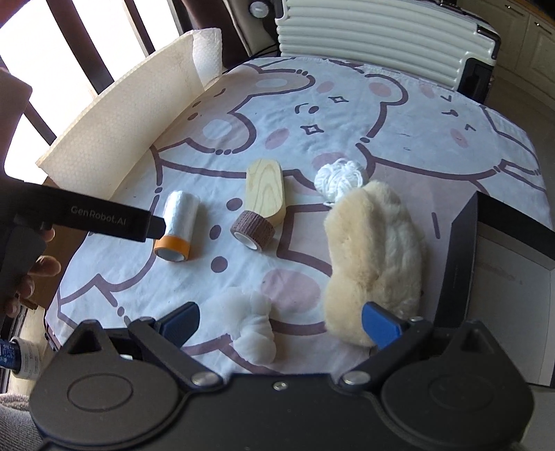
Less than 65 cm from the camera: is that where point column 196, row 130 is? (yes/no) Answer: yes
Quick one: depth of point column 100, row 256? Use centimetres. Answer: 32.4 cm
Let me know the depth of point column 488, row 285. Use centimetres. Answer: 22.6 cm
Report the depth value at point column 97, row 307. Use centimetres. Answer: 28.5 cm
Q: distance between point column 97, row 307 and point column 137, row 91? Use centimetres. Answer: 36.8 cm
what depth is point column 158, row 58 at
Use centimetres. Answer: 35.8 cm
